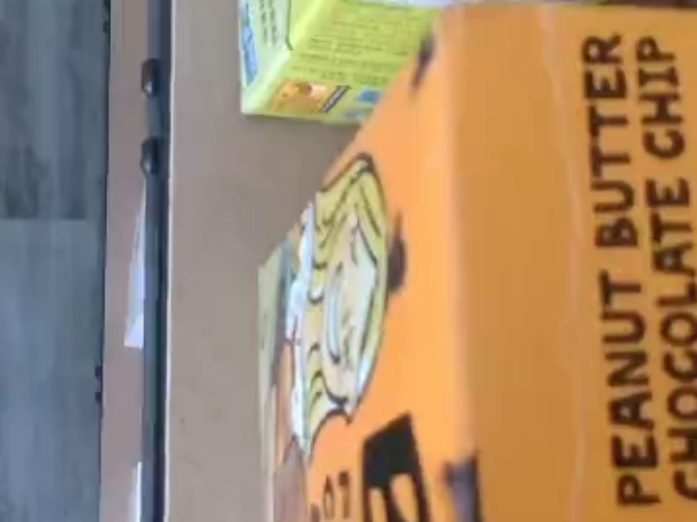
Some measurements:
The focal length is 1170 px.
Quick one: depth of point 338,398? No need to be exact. 0.16 meters
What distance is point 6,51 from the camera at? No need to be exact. 0.98 meters
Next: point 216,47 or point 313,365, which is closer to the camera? Point 313,365
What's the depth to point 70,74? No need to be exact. 0.99 meters
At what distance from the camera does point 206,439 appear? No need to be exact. 0.25 meters
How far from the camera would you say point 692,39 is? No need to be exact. 0.12 meters
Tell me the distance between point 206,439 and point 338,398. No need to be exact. 0.10 meters
